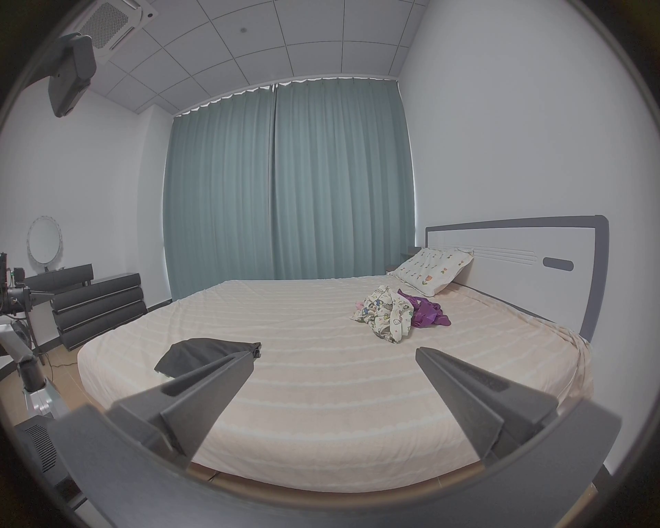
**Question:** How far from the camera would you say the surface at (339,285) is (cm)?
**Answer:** Roughly 141.7 cm.

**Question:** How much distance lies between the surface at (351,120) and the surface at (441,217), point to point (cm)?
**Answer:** ~152.0 cm

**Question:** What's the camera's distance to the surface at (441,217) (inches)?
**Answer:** It's about 52.8 in away.

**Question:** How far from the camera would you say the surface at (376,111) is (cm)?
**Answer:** The camera is 170.0 cm from the surface at (376,111).

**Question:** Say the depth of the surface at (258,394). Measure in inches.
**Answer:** It's 14.3 in away.

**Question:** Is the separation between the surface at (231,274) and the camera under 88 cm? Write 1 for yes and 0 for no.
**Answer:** 0

